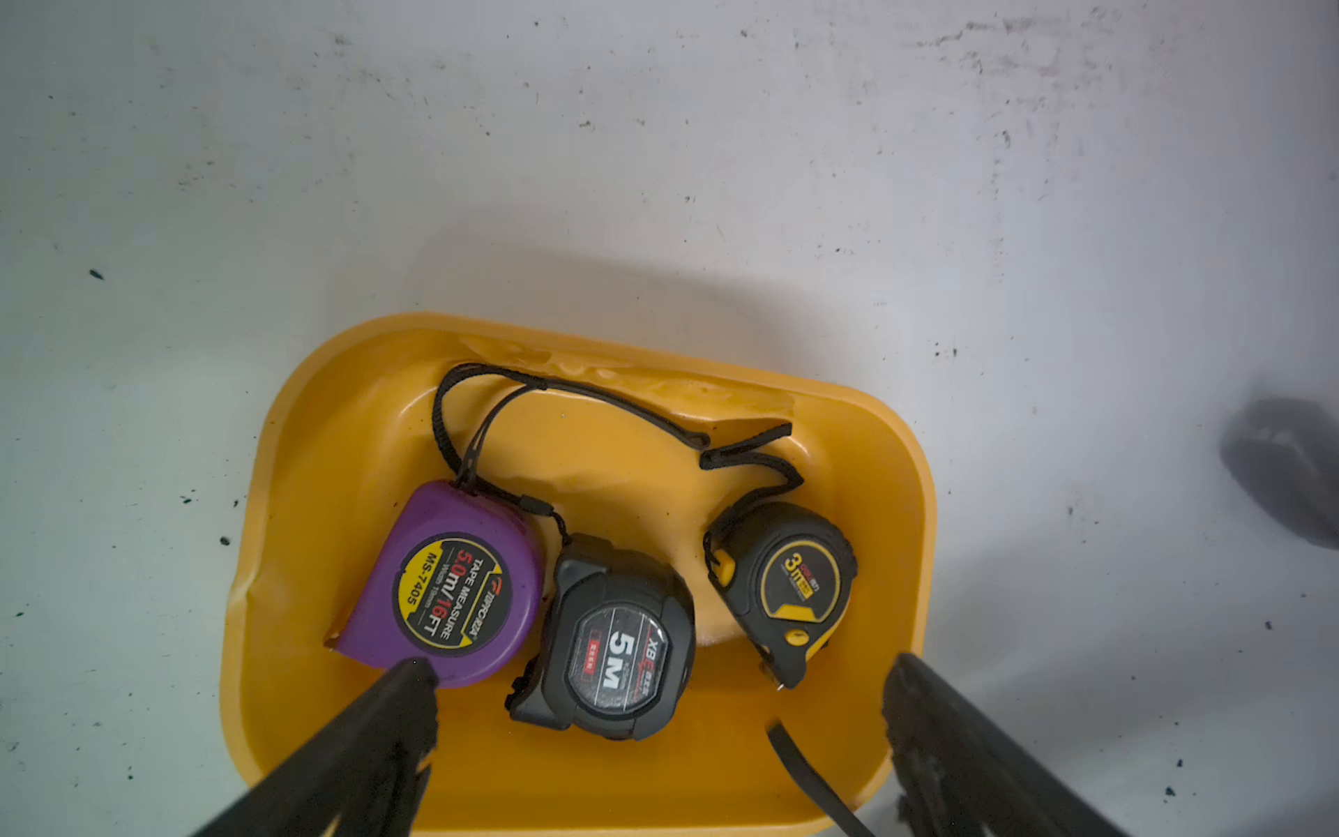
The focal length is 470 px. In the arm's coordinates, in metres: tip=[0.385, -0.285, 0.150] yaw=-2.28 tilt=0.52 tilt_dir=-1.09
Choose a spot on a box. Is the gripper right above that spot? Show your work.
Box: at (920, 521)
Going straight down, the gripper lands at: (606, 538)
Error right in the picture ≈ 0.123 m
Error up in the picture ≈ 0.010 m
Picture right, in the arm's axes = (cos(yaw), sin(yaw)) = (cos(-2.28), sin(-2.28)) = (-0.651, -0.759)
Picture up, in the arm's axes = (-sin(yaw), cos(yaw)) = (0.759, -0.651)
Move = error right × picture right + error up × picture up = 0.123 × (-0.651, -0.759) + 0.010 × (0.759, -0.651) = (-0.072, -0.100) m
New position = tip + move = (0.385, -0.285) + (-0.072, -0.100) = (0.313, -0.385) m
Length of the move = √((-0.072)² + (-0.100)²) = 0.123 m
Lined up (within 0.02 m)? 0.123 ≥ 0.02, so no
